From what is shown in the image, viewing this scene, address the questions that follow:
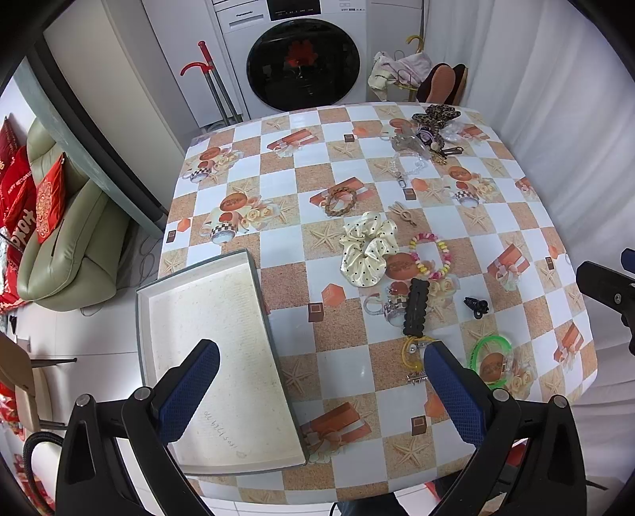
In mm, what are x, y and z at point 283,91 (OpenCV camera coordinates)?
(-166, -801, 869)

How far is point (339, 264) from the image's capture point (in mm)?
345

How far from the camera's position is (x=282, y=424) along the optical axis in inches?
10.38

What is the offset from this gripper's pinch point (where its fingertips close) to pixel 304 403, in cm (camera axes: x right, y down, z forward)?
(-1.9, 13.1, 14.6)

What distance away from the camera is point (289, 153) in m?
0.44

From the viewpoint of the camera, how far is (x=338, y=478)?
22.9 cm

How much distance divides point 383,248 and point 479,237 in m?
0.19

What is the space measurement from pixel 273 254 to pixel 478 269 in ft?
1.04

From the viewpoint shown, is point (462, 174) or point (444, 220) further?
point (462, 174)

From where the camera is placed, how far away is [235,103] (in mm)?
900

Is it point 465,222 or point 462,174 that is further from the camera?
point 462,174

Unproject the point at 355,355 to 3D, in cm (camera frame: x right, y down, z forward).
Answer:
(4.4, 10.6, 29.6)

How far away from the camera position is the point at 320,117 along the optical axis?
0.47 metres

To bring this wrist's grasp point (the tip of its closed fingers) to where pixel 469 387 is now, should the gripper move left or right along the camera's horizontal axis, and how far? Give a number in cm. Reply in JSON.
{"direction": "right", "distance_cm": 5.4}

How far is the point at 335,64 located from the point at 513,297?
3.565ft

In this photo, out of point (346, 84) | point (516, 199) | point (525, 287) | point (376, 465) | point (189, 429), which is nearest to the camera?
point (376, 465)

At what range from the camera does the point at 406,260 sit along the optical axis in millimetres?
339

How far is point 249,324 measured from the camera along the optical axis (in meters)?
0.32

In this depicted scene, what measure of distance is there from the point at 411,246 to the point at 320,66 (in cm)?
96.3

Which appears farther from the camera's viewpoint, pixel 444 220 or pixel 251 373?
pixel 444 220

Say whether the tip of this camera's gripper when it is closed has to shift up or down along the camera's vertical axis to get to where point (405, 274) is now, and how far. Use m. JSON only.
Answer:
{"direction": "up", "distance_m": 0.030}

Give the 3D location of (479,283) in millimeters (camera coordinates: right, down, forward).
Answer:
(240, 18, 314)

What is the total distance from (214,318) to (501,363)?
1.382ft

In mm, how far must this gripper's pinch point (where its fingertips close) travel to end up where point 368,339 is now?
189

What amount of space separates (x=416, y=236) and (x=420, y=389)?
0.22 meters

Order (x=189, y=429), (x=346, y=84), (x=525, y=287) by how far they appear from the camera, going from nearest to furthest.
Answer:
(x=189, y=429)
(x=525, y=287)
(x=346, y=84)

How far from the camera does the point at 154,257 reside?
1.06 metres
